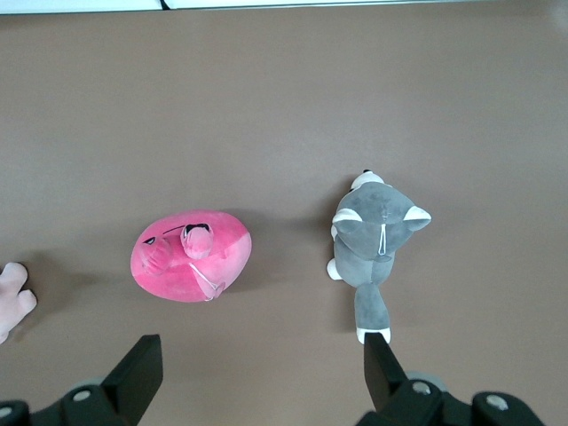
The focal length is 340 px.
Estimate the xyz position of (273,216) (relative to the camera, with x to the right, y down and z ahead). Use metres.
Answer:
(-0.023, 0.005, 0.630)

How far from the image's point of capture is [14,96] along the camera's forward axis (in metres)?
0.601

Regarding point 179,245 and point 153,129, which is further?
point 153,129

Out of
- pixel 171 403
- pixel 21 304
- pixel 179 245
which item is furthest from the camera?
pixel 171 403

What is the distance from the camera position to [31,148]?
1.996 ft

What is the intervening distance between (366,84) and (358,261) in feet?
1.038

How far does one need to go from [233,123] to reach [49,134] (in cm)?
33.0

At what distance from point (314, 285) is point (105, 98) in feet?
1.662

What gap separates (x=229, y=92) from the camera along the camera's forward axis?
2.000 feet

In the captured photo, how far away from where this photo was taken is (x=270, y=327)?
647 mm

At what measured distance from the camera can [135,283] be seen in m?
0.634

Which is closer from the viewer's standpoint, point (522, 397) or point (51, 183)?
point (51, 183)

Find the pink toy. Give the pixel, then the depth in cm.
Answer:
(192, 256), 44.6 cm

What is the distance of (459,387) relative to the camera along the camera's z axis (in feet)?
2.186

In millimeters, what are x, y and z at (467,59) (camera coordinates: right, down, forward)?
(327, -281, 615)

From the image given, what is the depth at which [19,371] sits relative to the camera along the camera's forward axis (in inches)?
25.25

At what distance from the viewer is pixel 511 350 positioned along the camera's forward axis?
2.176 ft

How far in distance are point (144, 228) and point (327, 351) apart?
0.414 metres
